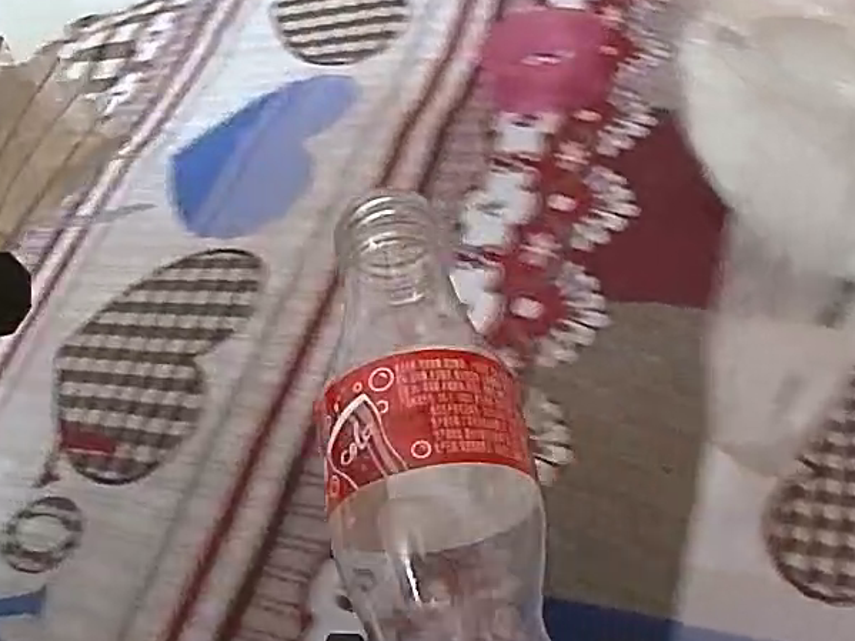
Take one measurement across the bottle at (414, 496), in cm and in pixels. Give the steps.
Physical size ≈ 3.2 cm
Endpoints: (328, 512), (533, 476)
Apparent size = √((533 − 328)² + (512 − 476)²) = 208 px
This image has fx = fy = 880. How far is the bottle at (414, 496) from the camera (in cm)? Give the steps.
Depth = focal length × physical size / apparent size = 880 × 3.2 / 208 = 13.5 cm
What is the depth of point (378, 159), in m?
0.265
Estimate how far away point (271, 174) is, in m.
0.276
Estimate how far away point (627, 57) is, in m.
0.264
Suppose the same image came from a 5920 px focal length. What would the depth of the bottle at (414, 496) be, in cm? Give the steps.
Depth = focal length × physical size / apparent size = 5920 × 3.2 / 208 = 91.1 cm
